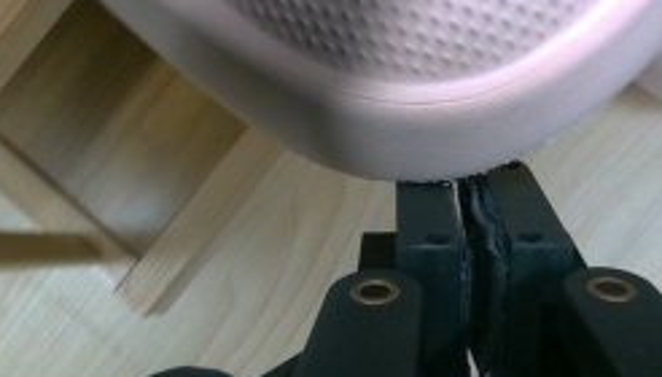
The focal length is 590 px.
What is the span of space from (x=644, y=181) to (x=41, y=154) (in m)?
0.310

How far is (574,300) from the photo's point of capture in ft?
0.237

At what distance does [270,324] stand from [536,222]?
0.764ft

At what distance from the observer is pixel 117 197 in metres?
0.319

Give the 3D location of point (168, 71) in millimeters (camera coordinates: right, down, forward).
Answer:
(-82, -60, 318)

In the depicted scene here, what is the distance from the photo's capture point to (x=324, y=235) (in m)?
0.302

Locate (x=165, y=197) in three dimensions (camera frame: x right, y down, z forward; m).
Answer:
(-0.083, 0.005, 0.314)

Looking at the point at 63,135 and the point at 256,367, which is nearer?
the point at 256,367

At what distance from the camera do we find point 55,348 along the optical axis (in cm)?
32.6

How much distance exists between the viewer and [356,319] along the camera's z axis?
73mm

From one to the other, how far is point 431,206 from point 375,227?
201 mm

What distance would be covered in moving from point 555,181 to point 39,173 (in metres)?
0.266

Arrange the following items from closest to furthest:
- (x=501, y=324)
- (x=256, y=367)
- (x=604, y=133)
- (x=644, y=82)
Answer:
(x=501, y=324)
(x=644, y=82)
(x=604, y=133)
(x=256, y=367)

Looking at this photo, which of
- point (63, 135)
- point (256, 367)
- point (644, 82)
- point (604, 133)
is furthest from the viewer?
point (63, 135)

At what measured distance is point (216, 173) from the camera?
30.7 cm

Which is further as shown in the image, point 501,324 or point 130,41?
point 130,41

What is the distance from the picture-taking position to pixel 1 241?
26.0 centimetres

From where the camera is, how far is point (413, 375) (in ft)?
0.205

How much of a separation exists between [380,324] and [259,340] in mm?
244

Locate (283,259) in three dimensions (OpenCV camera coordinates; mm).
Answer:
(-23, 37, 305)

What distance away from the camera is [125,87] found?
322 mm

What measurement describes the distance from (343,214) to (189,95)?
99mm

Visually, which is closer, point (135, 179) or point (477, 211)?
point (477, 211)
